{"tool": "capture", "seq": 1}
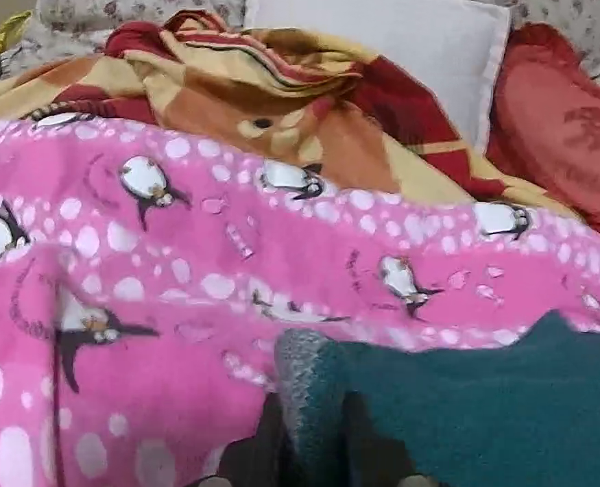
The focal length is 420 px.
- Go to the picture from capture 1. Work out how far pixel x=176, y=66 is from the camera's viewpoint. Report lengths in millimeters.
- 438mm
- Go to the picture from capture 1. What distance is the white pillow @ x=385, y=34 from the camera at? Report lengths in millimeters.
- 524mm
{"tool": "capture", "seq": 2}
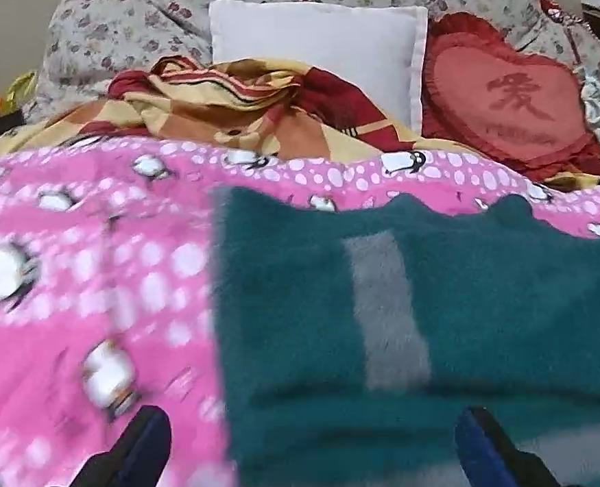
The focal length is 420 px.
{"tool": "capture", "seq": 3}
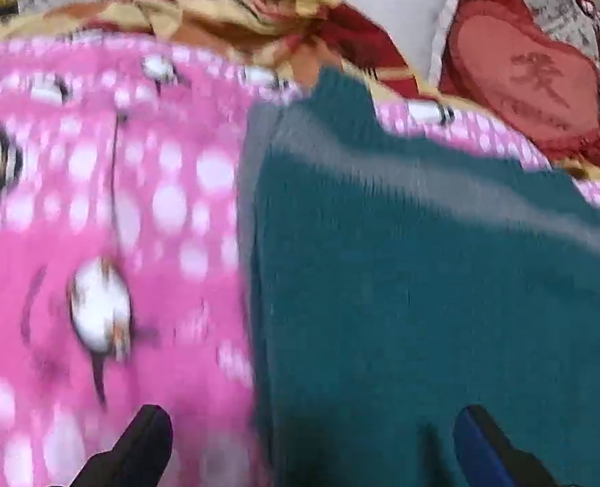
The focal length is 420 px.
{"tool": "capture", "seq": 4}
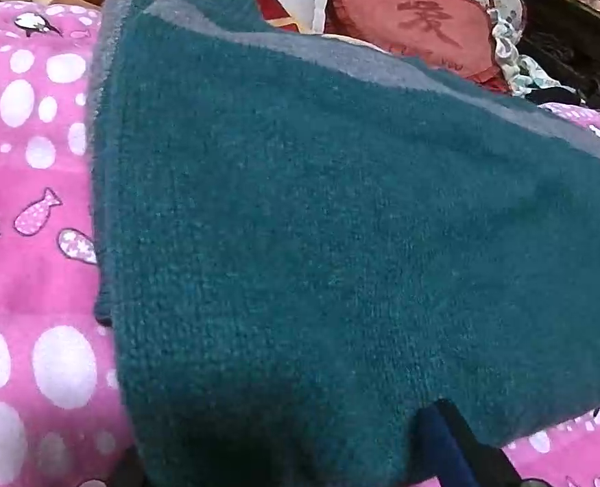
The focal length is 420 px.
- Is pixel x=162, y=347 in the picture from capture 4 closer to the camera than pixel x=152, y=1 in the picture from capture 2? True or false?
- True
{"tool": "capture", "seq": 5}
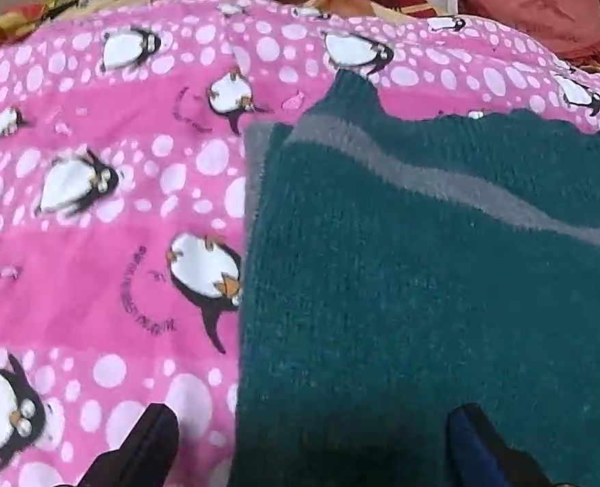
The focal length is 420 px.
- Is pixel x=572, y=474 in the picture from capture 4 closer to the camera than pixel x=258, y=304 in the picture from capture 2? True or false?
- True
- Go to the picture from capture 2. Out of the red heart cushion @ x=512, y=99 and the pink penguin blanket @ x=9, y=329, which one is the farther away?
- The red heart cushion
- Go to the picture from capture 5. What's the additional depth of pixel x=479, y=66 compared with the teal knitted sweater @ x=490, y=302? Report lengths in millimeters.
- 146mm
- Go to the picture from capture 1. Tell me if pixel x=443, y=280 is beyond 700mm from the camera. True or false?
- False
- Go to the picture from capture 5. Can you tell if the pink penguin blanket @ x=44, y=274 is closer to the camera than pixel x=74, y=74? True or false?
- True
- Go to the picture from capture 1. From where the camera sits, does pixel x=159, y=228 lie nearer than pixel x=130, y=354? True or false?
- False
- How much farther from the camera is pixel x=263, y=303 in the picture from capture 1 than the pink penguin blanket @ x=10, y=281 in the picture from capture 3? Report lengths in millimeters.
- 67mm
